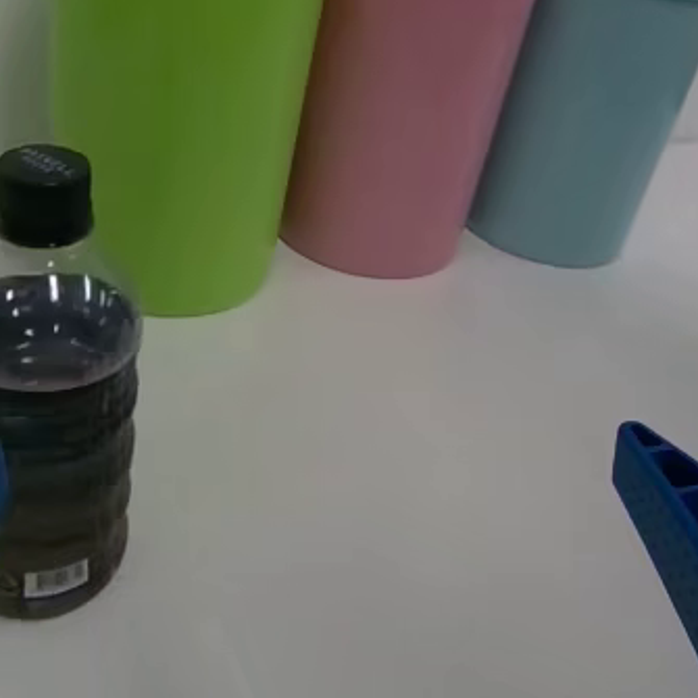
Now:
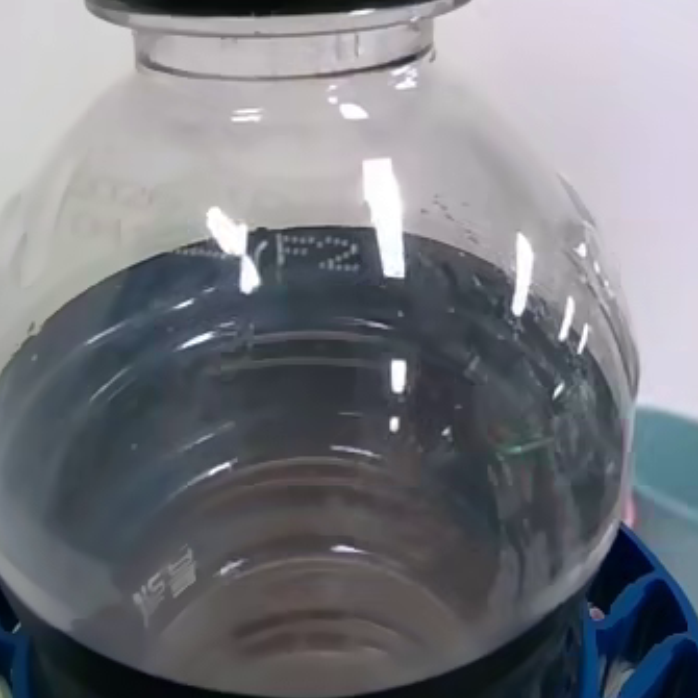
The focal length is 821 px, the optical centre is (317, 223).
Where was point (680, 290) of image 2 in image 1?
out of view
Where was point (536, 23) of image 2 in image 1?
out of view
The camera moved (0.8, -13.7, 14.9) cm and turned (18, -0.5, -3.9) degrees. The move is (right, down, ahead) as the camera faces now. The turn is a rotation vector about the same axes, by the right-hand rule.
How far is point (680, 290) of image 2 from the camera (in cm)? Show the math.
In image 1: out of view, so can't triangulate
Depth ≈ 60.0 cm
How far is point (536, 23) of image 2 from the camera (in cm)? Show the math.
In image 1: out of view, so can't triangulate
Depth ≈ 48.4 cm
